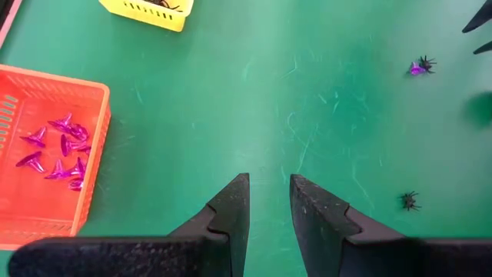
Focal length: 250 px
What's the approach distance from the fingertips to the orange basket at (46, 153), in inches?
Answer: Around 5.7 in forward.
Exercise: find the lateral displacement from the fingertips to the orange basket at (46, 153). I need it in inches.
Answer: Roughly 8.8 in left.
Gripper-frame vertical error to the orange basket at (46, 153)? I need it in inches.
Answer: You'd move 1.8 in down.
